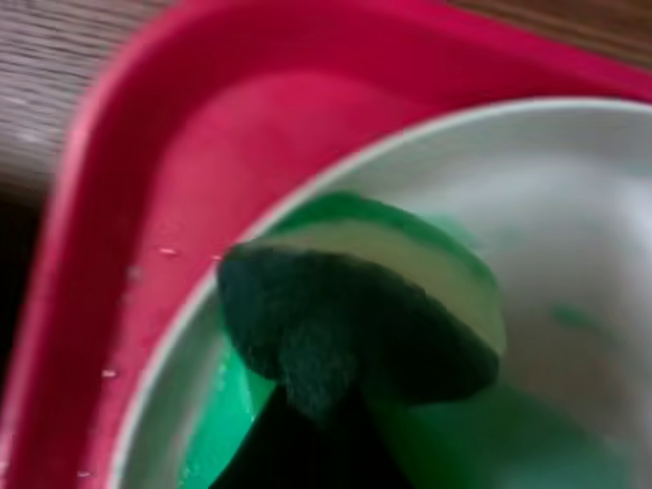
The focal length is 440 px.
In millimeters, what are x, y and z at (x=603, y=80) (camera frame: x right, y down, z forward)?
(58, -34, 93)

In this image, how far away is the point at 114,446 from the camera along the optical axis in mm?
103

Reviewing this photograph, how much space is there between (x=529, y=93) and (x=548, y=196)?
2.4 cm

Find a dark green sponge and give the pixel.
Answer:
(344, 319)

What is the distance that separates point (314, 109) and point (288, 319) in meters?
0.051

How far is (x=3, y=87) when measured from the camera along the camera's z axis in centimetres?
9.7

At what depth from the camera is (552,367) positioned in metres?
0.106

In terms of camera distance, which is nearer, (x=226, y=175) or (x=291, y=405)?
(x=291, y=405)

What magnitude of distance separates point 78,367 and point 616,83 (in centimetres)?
13.2

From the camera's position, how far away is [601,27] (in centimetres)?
11.3

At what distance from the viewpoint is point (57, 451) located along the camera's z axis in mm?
99

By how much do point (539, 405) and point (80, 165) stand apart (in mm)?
116

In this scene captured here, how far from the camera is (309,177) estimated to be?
0.104 m

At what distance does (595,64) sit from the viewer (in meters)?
0.095

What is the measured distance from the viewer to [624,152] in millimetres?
97

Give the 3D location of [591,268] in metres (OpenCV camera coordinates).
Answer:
(0.062, 0.006, 0.104)

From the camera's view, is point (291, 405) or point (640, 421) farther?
point (640, 421)
